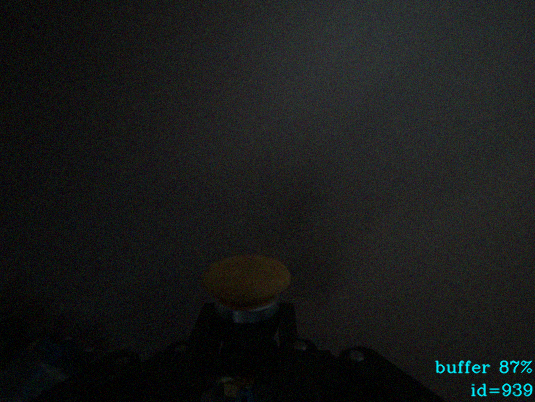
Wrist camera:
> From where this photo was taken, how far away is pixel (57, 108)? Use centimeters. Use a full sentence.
From where the picture was taken, pixel (57, 108) is about 19.4 centimetres away.
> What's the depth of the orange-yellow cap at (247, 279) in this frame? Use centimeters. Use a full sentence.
From where the picture was taken, the orange-yellow cap at (247, 279) is about 13.1 centimetres away.
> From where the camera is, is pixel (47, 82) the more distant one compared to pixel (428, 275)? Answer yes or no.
No
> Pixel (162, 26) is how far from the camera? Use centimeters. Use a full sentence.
Pixel (162, 26) lies at roughly 18.6 centimetres from the camera.
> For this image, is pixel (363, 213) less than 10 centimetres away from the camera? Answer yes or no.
No
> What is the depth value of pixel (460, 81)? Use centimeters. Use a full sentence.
Pixel (460, 81) has a depth from the camera of 19.5 centimetres.
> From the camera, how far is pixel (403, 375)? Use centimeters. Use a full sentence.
In camera coordinates, pixel (403, 375) has a depth of 9.8 centimetres.
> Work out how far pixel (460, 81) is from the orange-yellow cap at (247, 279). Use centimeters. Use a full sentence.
In the real scene, pixel (460, 81) and the orange-yellow cap at (247, 279) are separated by 17.5 centimetres, point to point.
